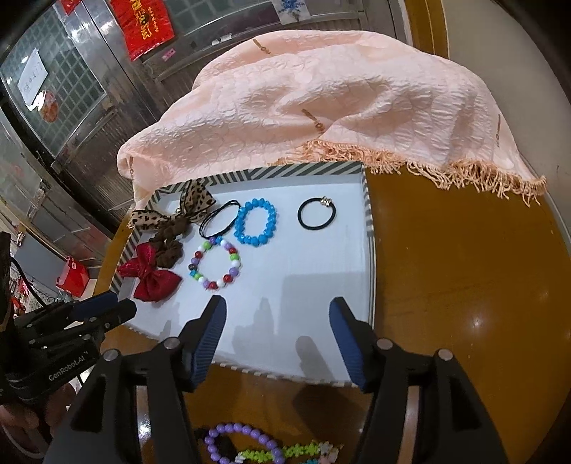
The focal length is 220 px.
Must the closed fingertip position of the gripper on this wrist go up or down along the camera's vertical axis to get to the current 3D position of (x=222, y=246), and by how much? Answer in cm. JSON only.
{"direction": "up", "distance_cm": 3.4}

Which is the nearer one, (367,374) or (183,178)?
(367,374)

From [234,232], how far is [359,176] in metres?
0.169

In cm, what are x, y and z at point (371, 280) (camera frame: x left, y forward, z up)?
(-7.6, 16.2, -2.9)

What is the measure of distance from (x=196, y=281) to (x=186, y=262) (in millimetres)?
36

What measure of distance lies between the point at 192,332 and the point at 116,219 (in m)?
1.436

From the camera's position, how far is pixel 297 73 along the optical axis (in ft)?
0.996

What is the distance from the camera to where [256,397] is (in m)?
0.163

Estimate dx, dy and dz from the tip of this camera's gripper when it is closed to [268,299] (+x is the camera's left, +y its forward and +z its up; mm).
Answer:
(9, 82, -18)

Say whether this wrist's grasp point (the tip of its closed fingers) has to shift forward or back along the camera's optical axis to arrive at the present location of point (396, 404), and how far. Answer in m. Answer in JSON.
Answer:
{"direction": "back", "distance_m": 0.084}

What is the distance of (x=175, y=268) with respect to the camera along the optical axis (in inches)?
10.66

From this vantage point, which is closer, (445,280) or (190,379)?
(190,379)

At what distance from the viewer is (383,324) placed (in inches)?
6.53

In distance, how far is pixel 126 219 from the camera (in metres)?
0.411

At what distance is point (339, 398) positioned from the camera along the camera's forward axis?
14.3cm

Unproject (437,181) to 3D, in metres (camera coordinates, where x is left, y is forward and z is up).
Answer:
(-0.210, 0.219, 0.082)

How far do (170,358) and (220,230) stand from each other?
0.223 metres

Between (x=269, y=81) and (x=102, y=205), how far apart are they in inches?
49.54

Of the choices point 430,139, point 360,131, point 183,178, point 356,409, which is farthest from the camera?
point 183,178

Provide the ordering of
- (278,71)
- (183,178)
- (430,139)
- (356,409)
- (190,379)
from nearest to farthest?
(190,379), (356,409), (430,139), (278,71), (183,178)

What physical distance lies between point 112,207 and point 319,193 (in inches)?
50.77

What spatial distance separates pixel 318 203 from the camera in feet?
0.834

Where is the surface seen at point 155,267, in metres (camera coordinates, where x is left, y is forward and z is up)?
(0.171, 0.275, -0.033)

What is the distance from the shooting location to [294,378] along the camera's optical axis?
0.470 feet

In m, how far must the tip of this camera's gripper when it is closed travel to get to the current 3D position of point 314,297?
0.078

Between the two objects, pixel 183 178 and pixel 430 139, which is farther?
pixel 183 178

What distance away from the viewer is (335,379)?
153 millimetres
